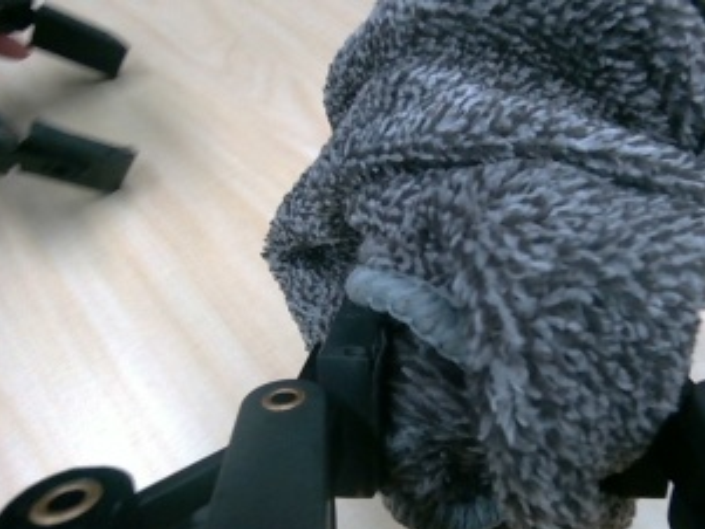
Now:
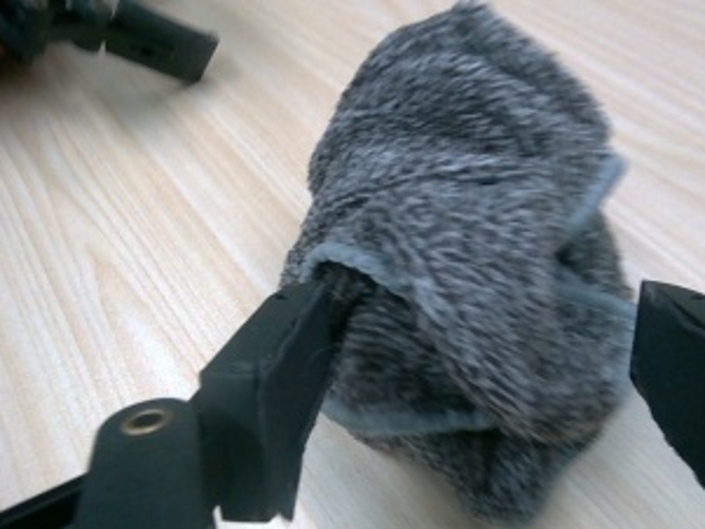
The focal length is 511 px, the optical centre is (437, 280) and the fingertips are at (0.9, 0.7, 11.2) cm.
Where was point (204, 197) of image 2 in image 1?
[108, 320]
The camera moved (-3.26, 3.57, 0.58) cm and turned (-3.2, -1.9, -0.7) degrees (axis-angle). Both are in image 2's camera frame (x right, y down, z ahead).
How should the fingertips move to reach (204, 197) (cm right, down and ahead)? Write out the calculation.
Match in image 1: (108, 320)
Lens distortion: small
With the camera's turn undone = (108, 320) rotated by (3.2, 1.9, 0.7) degrees = (132, 287)
Disparity in y = 287 - 197 = 90 px
Pixels from centre = 287 - 280 = 7 px
Depth = (focal length × move down - pixels from centre × move ahead) / disparity = (511 × 3.57 - 7 × 0.58) / 90 = (1824.27 - 4.06) / 90 = 1820.21 / 90 = 20.2 cm
Right of the camera = (x - centre x) × depth / focal length = (204 - 437) × 20.2 / 511 = -9.2 cm
Down from the camera = (y - centre y) × depth / focal length = (197 - 280) × 20.2 / 511 = -3.3 cm
From the fingertips = (right, down, depth) - fingertips = (-9.2, -3.3, 20.2) - (0.9, 0.7, 11.2) = (-10.1, -4.0, 9.0) cm
Between the fingers? no
